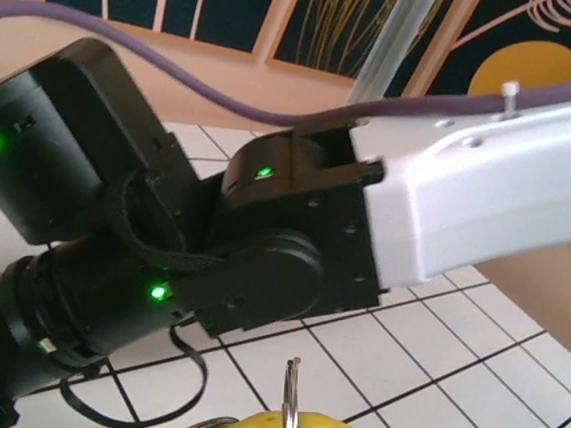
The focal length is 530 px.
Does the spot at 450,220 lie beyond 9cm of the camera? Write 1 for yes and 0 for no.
1
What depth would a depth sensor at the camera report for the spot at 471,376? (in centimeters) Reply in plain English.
That's 55.3cm.
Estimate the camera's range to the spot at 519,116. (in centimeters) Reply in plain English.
It's 20.2cm away.
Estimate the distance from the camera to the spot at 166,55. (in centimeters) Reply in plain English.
Approximately 73.8cm.
